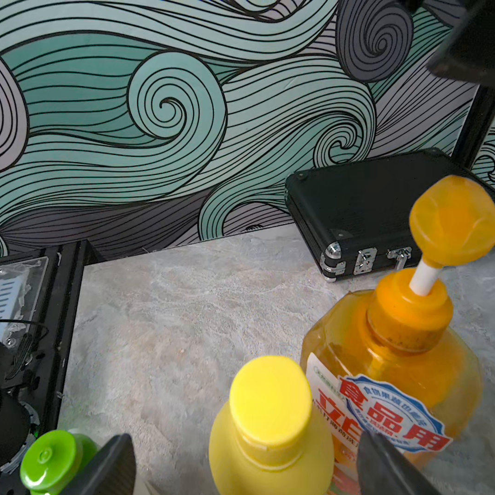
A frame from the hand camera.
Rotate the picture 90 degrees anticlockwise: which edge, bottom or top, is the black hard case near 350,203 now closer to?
top
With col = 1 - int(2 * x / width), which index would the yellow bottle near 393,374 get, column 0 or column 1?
column 0
